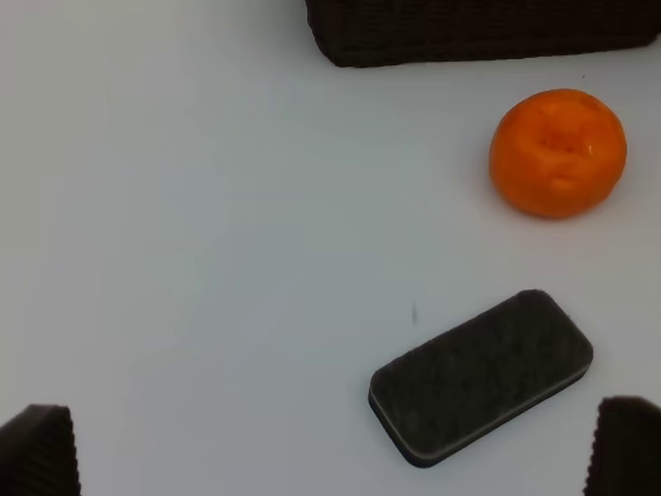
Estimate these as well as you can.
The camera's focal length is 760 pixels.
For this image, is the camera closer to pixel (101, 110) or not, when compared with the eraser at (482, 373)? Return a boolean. False
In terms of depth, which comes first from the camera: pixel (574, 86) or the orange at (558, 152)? The orange at (558, 152).
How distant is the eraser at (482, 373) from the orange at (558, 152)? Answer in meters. Approximately 0.131 meters.
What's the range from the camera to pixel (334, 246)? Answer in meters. Approximately 0.441 meters.
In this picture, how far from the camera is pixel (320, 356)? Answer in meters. Approximately 0.402 meters.
